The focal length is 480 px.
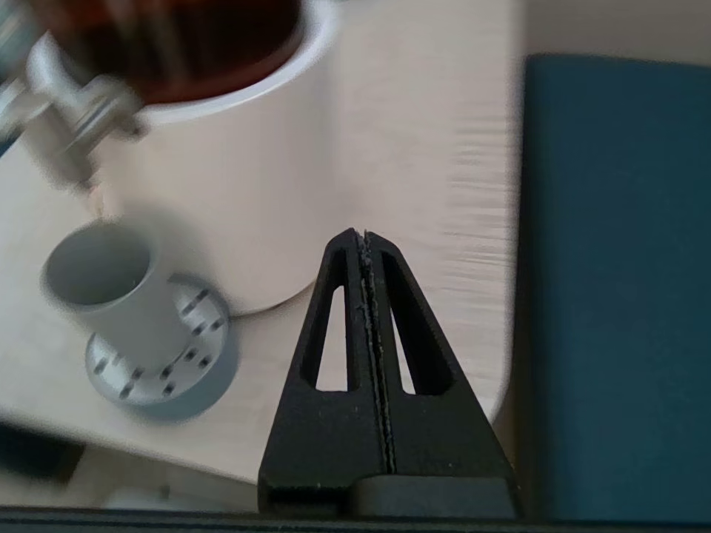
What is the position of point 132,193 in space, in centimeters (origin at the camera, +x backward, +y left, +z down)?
(-32.5, 16.0, -5.2)

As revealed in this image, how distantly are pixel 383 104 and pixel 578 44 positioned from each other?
0.828 m

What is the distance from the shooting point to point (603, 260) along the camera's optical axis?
0.838m

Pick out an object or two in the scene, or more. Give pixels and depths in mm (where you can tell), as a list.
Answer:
- steel tap (63, 125): 239 mm
- tray (188, 366): 372 mm
- cup (110, 297)

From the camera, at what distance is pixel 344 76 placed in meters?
0.673

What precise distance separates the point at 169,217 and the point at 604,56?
1.206 m

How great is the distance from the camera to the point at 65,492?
1.053 meters

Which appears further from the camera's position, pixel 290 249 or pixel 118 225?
pixel 290 249

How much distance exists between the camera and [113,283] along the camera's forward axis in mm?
351

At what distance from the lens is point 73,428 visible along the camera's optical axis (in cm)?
39.0

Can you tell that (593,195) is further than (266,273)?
Yes

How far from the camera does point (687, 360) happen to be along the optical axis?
732 mm

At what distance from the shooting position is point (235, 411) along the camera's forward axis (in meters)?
0.398

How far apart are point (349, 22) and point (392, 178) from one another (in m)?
0.365

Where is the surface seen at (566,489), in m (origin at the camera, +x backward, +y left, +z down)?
(-0.636, -0.274, 0.292)

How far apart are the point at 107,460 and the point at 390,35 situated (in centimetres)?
111.9

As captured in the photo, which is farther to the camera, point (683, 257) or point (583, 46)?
point (583, 46)

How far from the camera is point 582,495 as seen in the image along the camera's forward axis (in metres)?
0.629
